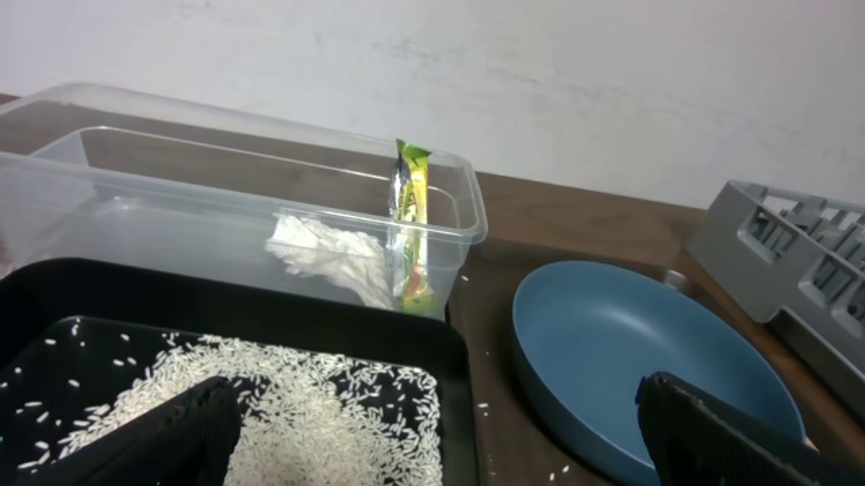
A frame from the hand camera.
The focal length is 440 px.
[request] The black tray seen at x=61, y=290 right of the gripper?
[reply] Nope.
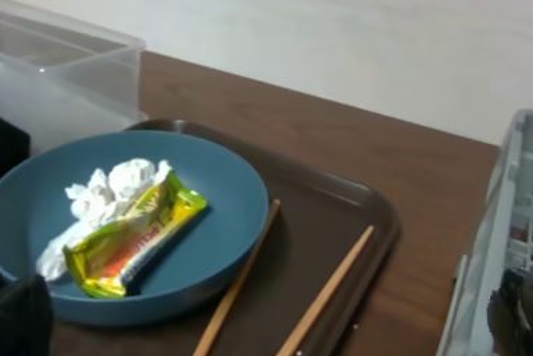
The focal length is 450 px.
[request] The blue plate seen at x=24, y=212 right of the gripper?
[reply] Nope.
